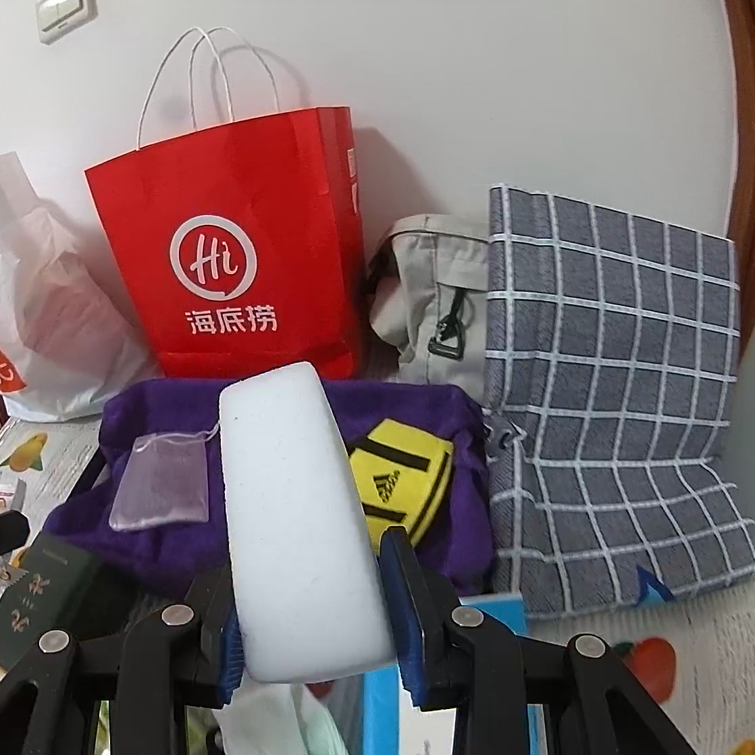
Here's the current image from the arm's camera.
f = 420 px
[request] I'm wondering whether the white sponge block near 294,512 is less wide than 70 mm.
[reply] yes
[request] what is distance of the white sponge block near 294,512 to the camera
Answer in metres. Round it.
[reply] 0.10 m
